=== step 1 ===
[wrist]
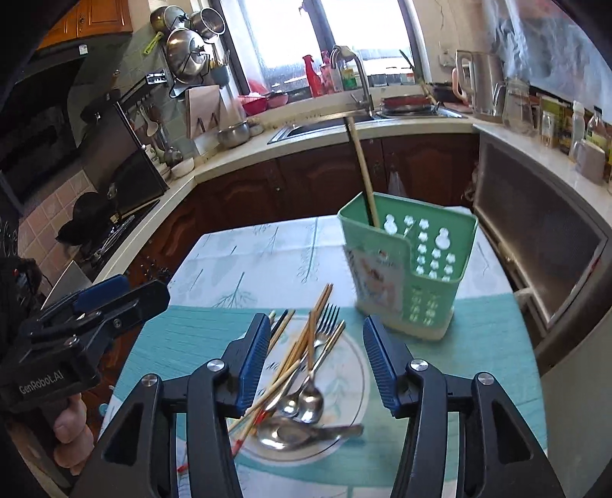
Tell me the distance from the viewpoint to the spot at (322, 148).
29.0 inches

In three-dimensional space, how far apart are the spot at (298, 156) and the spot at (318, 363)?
27.5 inches

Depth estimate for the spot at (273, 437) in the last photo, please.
7.8 inches

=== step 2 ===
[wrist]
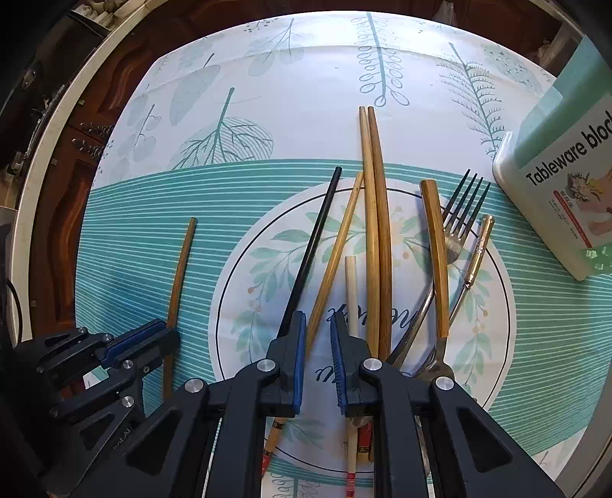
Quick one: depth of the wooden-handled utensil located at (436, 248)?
4.1 inches

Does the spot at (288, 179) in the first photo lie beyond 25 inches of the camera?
yes

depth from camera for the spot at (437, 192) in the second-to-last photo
31.4 inches

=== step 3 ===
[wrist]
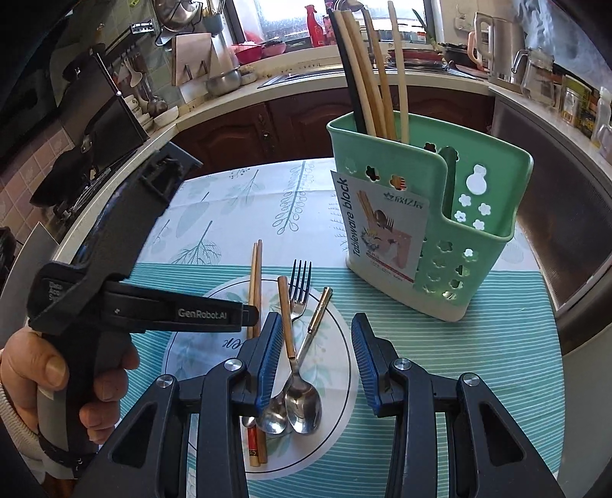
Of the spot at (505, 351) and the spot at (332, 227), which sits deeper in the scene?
the spot at (332, 227)

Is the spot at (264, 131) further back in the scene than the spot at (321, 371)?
yes

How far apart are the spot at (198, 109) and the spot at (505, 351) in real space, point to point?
40.8 inches

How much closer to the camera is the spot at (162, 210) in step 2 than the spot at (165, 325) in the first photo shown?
8.8 inches

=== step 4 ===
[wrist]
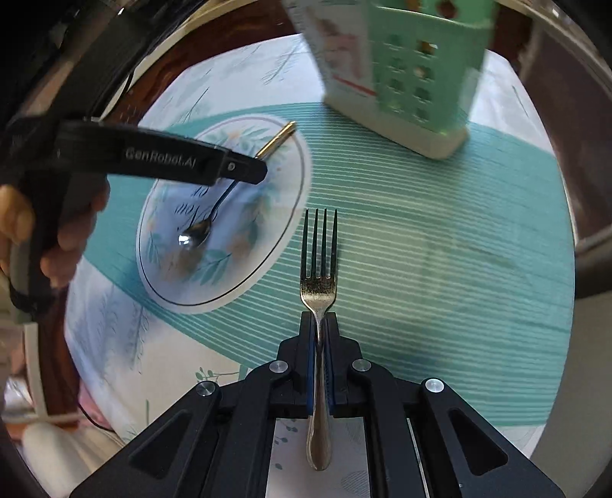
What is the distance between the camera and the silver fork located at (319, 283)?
4.4 inches

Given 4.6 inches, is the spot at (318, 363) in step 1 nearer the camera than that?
no

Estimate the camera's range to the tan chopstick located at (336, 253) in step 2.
4.6 inches

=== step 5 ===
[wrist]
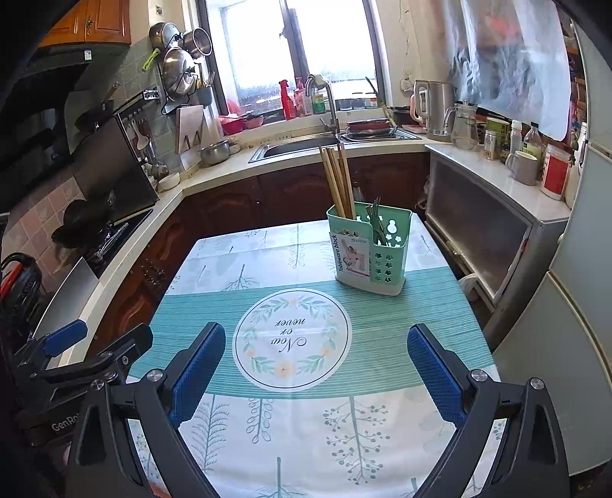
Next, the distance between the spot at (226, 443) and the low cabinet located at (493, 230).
33.1 inches

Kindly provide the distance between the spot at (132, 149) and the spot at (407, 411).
42.6 inches

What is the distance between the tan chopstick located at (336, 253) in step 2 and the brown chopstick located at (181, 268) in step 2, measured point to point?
3.7 inches

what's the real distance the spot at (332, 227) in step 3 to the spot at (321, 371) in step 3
6.2 inches

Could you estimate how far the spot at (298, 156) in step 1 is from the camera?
29.9 inches

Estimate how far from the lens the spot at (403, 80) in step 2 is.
4.8 inches

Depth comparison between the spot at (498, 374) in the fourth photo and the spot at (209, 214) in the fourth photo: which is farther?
the spot at (209, 214) in the fourth photo

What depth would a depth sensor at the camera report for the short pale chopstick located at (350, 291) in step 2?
4.4 inches

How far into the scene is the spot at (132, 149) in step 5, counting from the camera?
24.6 inches

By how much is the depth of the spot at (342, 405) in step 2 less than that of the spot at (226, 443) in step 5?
5.9 inches

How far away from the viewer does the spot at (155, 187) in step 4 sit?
6.8 inches

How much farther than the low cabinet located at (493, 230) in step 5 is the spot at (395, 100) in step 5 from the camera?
21.6 inches

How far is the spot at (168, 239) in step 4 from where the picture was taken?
5.8 inches

